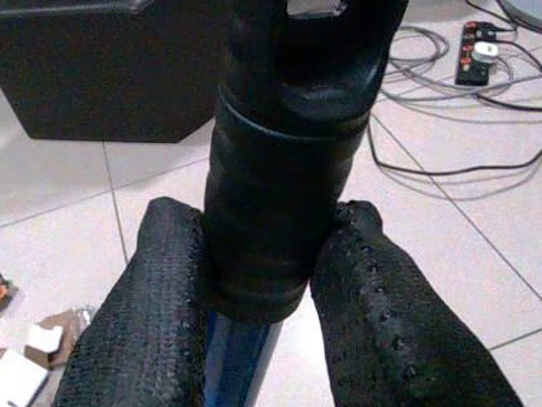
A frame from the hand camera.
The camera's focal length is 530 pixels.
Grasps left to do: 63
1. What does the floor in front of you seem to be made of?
The floor seems to be made of pale ceramic tiles.
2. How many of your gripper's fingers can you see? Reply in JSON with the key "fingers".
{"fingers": 2}
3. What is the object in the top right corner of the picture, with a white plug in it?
It is a black power strip.
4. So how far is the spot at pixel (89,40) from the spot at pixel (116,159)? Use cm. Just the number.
24.3
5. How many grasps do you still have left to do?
63 grasps
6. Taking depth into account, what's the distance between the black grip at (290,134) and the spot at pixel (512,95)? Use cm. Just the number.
107.7
